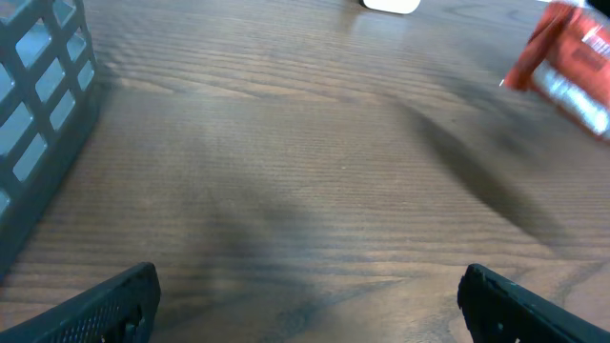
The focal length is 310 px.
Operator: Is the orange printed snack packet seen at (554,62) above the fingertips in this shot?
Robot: yes
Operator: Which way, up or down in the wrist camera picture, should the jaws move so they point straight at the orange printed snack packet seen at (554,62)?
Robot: up
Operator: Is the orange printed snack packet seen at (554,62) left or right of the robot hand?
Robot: right
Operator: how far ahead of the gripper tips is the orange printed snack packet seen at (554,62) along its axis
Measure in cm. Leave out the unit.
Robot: 14.8
